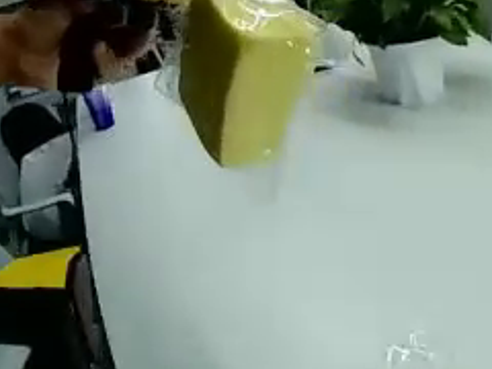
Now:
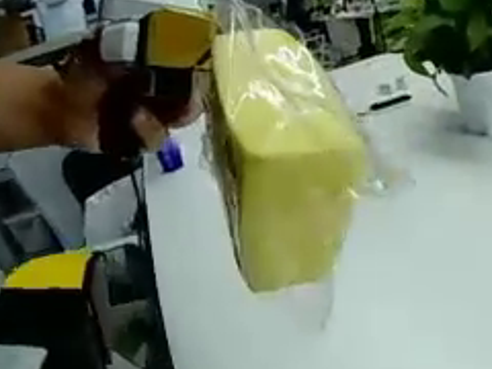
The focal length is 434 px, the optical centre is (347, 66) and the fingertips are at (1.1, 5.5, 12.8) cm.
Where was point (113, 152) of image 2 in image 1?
[67, 91]
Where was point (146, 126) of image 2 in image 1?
[104, 57]
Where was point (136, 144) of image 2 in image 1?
[92, 75]
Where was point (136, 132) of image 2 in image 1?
[95, 61]
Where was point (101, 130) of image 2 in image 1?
[61, 63]
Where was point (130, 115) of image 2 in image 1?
[91, 47]
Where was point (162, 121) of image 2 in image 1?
[118, 55]
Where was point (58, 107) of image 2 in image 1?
[17, 49]
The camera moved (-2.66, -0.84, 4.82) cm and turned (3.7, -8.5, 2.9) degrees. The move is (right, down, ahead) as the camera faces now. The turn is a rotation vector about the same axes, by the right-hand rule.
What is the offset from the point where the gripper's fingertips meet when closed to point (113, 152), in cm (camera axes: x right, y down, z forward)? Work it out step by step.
Match in image 1: (67, 91)
Lens distortion: too large to triangulate
Depth by eye ~ 27.2 cm
Right of the camera ~ -16.6 cm
Down from the camera ~ 6.1 cm
From the fingertips = (right, down, depth) - fingertips = (-16.6, 6.1, 27.2) - (1.1, 5.5, 12.8) = (-17.7, 0.6, 14.4) cm
If I closed now, would that point be between the fingertips? no
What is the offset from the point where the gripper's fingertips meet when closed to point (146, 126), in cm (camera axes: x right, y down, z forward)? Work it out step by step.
Match in image 1: (104, 57)
Lens distortion: too large to triangulate
Depth by eye ~ 25.9 cm
Right of the camera ~ -13.1 cm
Down from the camera ~ 3.9 cm
From the fingertips = (right, down, depth) - fingertips = (-13.1, 3.9, 25.9) - (1.1, 5.5, 12.8) = (-14.2, -1.6, 13.1) cm
If I closed now, would that point be between the fingertips? no
